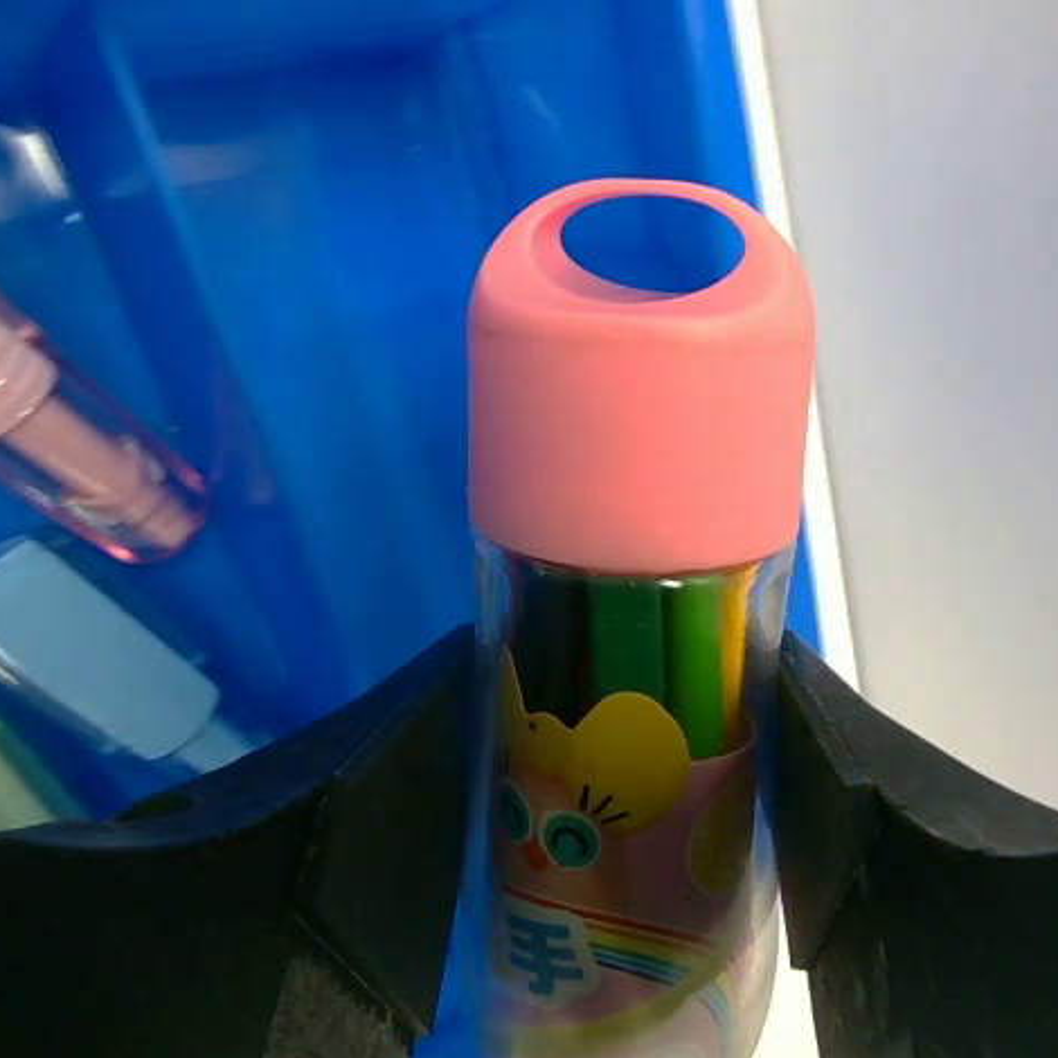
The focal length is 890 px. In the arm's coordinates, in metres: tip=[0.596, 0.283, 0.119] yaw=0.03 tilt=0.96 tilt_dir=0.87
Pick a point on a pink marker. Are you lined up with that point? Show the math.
Pink marker: at (52, 428)
Spot straight below the gripper: (382, 557)
Error right in the image ≈ -0.065 m
Error up in the image ≈ 0.036 m
Image right, in the arm's axes = (cos(yaw), sin(yaw)) = (cos(0.03), sin(0.03)) = (1.000, 0.030)
Image up, in the arm's axes = (-sin(yaw), cos(yaw)) = (-0.030, 1.000)
Move = error right * image right + error up * image up = -0.065 * (1.000, 0.030) + 0.036 * (-0.030, 1.000) = (-0.066, 0.034) m
Target = tip + move = (0.596, 0.283) + (-0.066, 0.034) = (0.530, 0.317) m
Length of the move = sqrt((-0.066)^2 + 0.034^2) = 0.074 m
Lined up (within 0.02 m)? 0.074 >= 0.02, so no
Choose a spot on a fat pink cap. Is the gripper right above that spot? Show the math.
Fat pink cap: at (638, 383)
Spot straight below the gripper: (382, 557)
Error right in the image ≈ -0.031 m (measured parallel to the ground, though from here the point appears right of the landing spot)
Error up in the image ≈ 0.046 m
Image right, in the arm's axes = (cos(yaw), sin(yaw)) = (cos(0.03), sin(0.03)) = (1.000, 0.030)
Image up, in the arm's axes = (-sin(yaw), cos(yaw)) = (-0.030, 1.000)
Move = error right * image right + error up * image up = -0.031 * (1.000, 0.030) + 0.046 * (-0.030, 1.000) = (-0.032, 0.045) m
Target = tip + move = (0.596, 0.283) + (-0.032, 0.045) = (0.564, 0.328) m
Length of the move = sqrt((-0.032)^2 + 0.045^2) = 0.055 m
Lined up (within 0.02 m)? 0.055 >= 0.02, so no
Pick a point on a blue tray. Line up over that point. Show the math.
Blue tray: at (705, 113)
Spot straight below the gripper: (382, 557)
Error right in the image ≈ 0.024 m
Error up in the image ≈ 0.088 m
Image right, in the arm's axes = (cos(yaw), sin(yaw)) = (cos(0.03), sin(0.03)) = (1.000, 0.030)
Image up, in the arm's axes = (-sin(yaw), cos(yaw)) = (-0.030, 1.000)
Move = error right * image right + error up * image up = 0.024 * (1.000, 0.030) + 0.088 * (-0.030, 1.000) = (0.021, 0.089) m
Target = tip + move = (0.596, 0.283) + (0.021, 0.089) = (0.617, 0.372) m
Length of the move = sqrt(0.021^2 + 0.089^2) = 0.091 m
Lined up already (within 0.02 m)? 0.091 >= 0.02, so no
